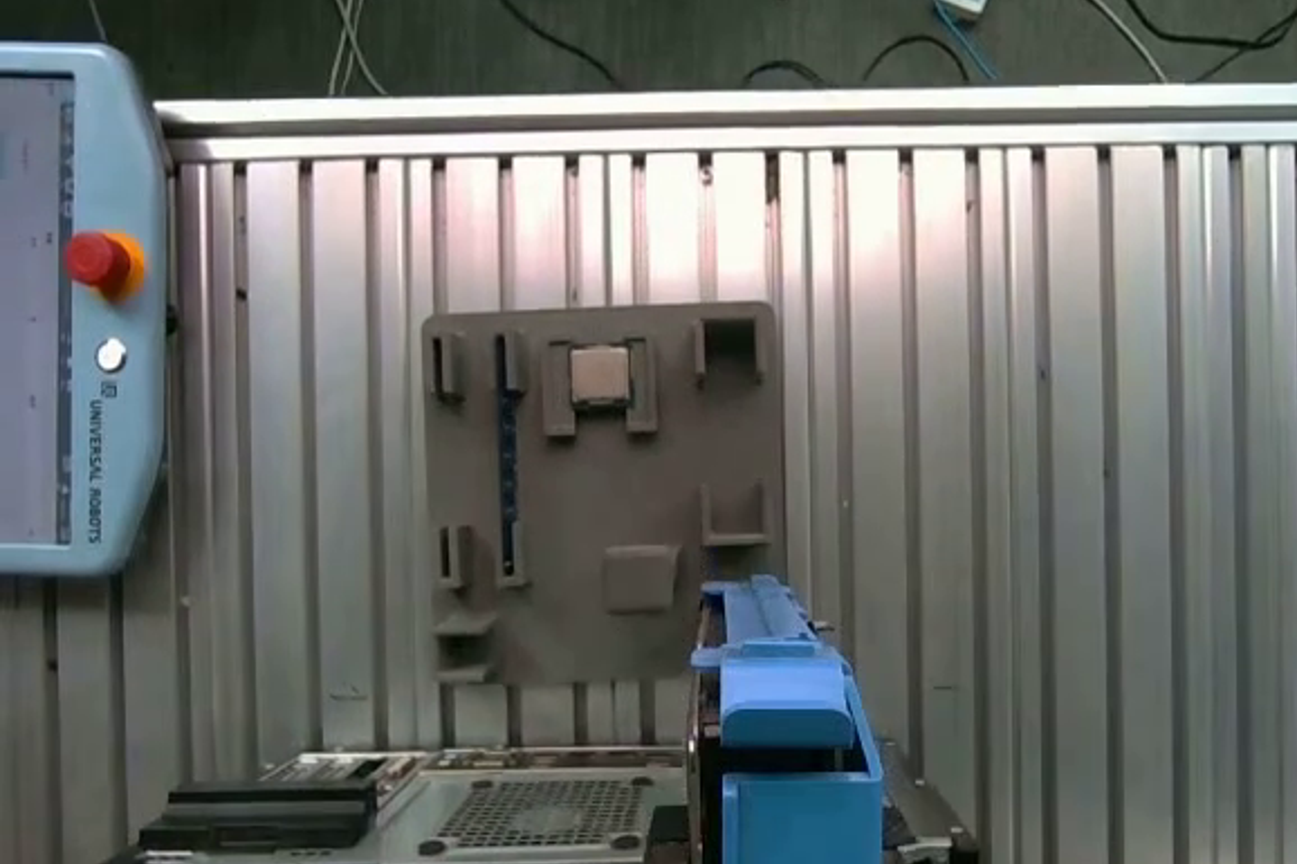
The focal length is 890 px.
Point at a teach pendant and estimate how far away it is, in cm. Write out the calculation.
Position in the image: (68, 315)
Edges: (85, 46), (85, 577)
Apparent span = 577 - 46 = 531 px
Actual span ~ 29.5 cm
Distance = focal length * actual span / apparent span = 890 * 29.5 / 531 = 49.4 cm
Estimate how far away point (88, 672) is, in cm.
53.0
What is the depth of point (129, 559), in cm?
52.8
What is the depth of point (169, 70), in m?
1.378
